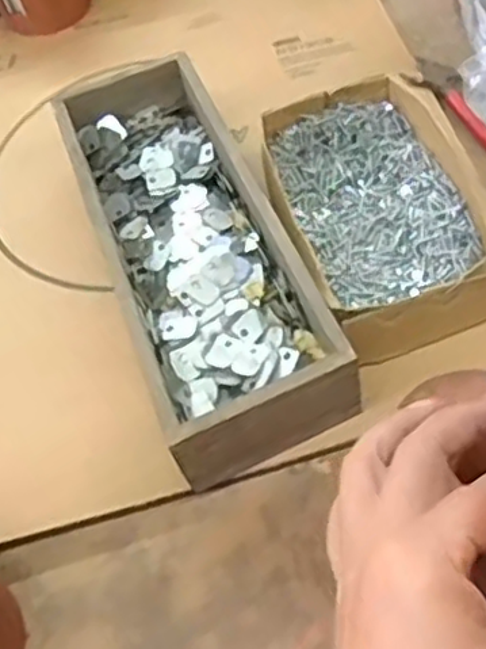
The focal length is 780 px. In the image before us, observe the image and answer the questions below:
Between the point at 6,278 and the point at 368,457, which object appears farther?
the point at 6,278

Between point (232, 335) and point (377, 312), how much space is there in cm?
8.1

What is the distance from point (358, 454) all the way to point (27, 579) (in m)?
0.226

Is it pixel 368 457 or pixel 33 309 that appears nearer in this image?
pixel 368 457

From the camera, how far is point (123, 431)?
468mm

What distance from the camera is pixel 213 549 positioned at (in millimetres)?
431

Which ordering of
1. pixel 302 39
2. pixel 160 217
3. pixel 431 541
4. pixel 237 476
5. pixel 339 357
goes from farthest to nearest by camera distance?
pixel 302 39
pixel 160 217
pixel 237 476
pixel 339 357
pixel 431 541

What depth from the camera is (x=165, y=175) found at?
0.531 metres

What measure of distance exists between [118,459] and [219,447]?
0.078 m

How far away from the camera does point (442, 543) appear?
0.249m

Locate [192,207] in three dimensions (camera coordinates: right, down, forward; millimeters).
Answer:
(-33, -76, 510)

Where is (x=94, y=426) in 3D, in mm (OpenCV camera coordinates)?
(-85, 57, 474)

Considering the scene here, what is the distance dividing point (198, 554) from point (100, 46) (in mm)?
422

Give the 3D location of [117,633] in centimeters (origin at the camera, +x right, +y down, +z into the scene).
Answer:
(-6.1, 15.0, 42.1)

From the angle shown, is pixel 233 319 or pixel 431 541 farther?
pixel 233 319

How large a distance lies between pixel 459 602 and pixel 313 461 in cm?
20.8

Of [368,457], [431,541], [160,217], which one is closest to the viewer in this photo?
[431,541]

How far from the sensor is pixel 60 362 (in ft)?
1.639

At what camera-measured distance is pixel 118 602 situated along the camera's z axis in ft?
1.407

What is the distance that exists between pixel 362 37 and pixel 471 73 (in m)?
0.117

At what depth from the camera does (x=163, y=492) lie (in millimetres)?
443

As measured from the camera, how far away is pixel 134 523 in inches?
17.70

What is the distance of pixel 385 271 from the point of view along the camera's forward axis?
44.7cm
